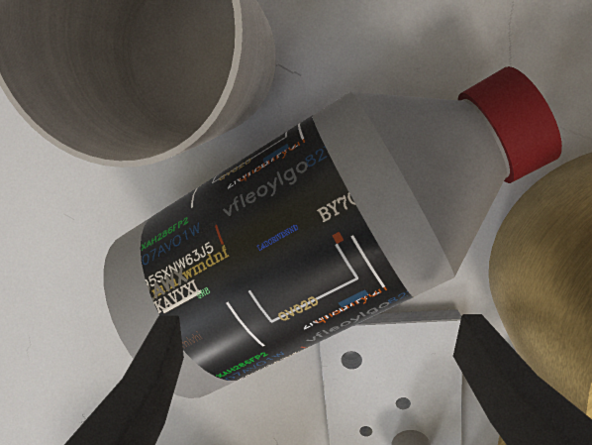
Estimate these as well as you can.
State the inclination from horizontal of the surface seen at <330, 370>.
0°
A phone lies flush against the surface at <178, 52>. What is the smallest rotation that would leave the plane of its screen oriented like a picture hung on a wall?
90°
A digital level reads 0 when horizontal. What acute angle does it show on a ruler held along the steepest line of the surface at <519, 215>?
82°
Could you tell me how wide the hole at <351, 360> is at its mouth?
0.9 cm
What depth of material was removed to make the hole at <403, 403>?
0.5 cm
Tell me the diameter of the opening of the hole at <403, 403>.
0.6 cm
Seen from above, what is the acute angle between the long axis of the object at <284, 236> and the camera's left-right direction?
31°
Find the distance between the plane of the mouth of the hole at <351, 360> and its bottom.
0.7 cm
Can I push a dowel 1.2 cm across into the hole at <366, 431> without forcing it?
nope
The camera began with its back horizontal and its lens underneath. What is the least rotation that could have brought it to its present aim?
17°
